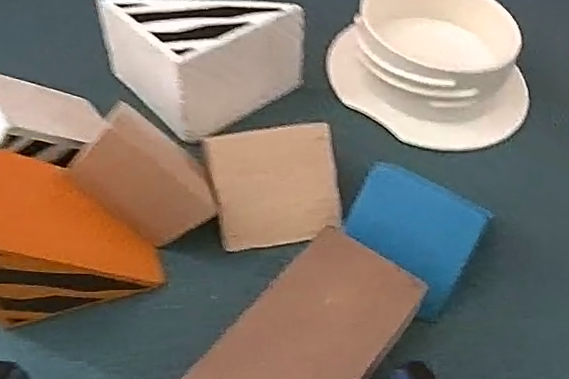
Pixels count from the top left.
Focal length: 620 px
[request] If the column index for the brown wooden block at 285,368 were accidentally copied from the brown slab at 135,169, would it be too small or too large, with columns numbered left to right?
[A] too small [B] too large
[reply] A
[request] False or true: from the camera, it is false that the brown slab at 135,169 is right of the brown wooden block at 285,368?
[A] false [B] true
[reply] B
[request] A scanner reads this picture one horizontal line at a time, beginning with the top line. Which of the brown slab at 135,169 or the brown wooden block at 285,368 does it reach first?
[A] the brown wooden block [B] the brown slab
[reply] B
